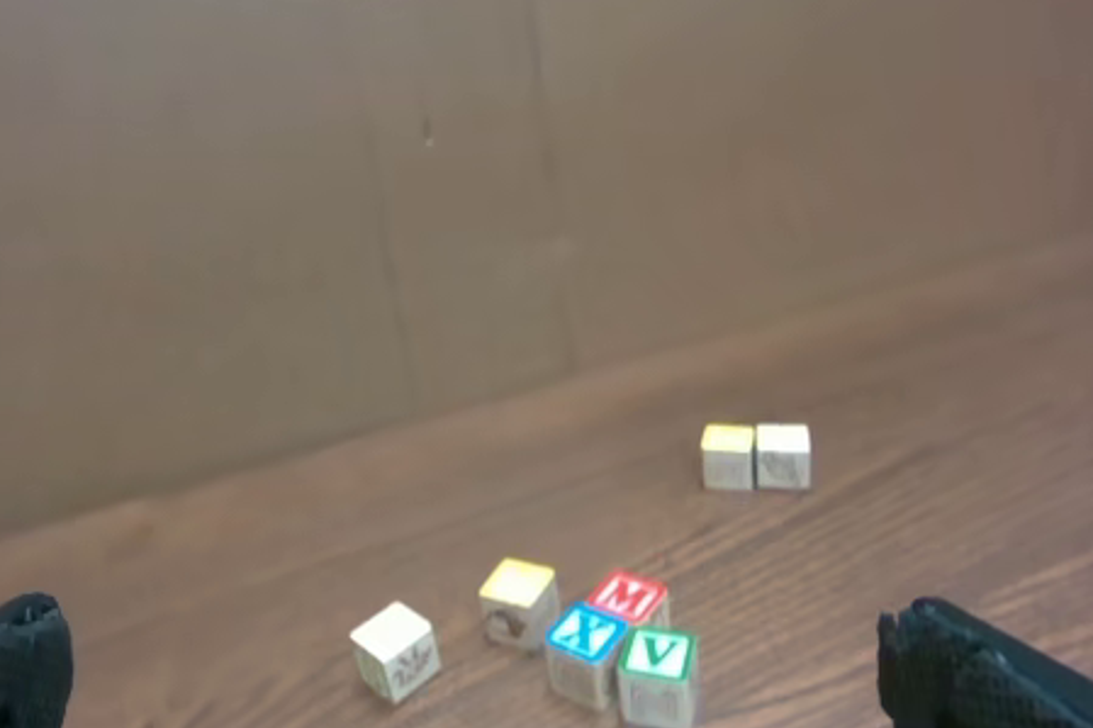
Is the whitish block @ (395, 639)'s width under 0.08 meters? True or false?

true

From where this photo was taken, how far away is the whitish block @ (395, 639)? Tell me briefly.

The depth of the whitish block @ (395, 639) is 0.381 meters.

